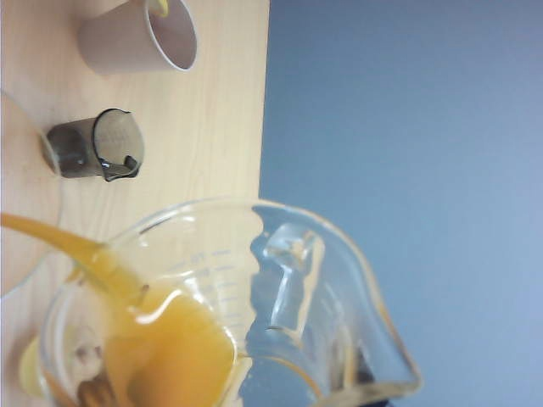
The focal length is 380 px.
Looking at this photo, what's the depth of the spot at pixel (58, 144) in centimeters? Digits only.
32.7

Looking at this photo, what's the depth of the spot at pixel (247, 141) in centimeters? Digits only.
70.1

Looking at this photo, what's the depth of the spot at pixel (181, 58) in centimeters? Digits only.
38.8

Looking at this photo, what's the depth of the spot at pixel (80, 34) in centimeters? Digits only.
36.9

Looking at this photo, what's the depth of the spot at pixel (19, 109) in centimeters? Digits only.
31.4

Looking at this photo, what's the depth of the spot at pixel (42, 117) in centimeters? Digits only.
33.3

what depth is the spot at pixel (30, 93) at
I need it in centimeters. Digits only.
32.4

